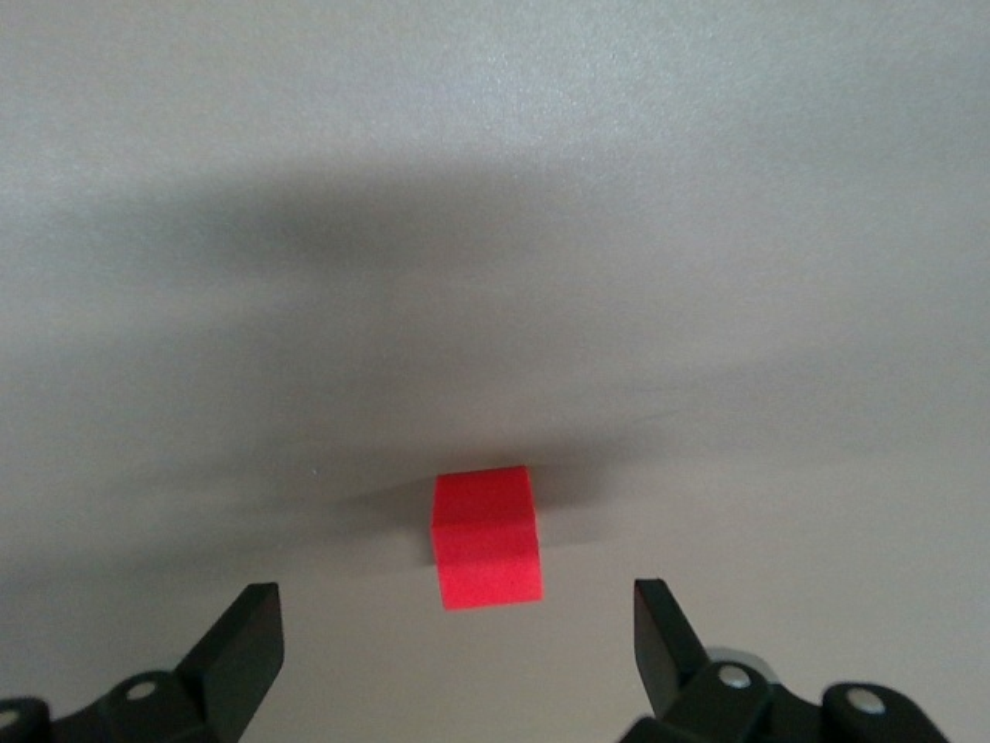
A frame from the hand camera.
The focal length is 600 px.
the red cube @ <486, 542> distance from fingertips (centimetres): 4
